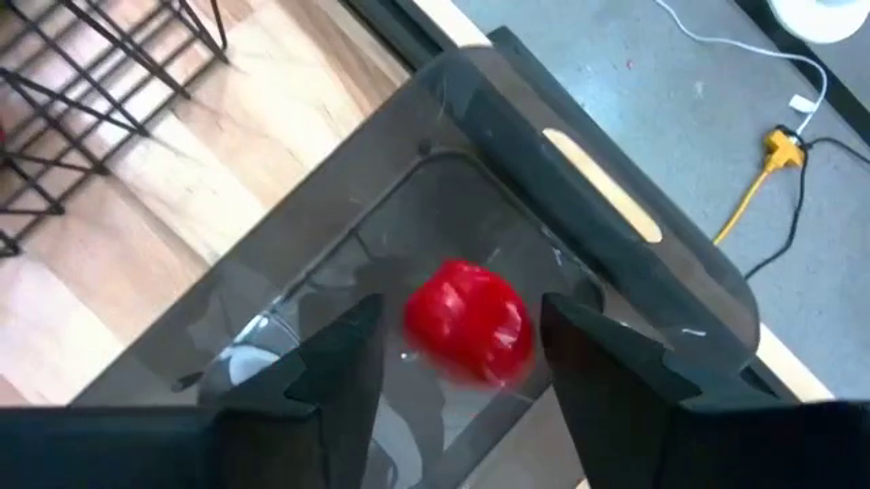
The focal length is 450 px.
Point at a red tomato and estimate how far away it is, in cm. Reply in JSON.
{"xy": [466, 317], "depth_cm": 9.7}
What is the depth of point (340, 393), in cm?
6.9
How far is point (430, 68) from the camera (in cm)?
13.6
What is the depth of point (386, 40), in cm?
22.0
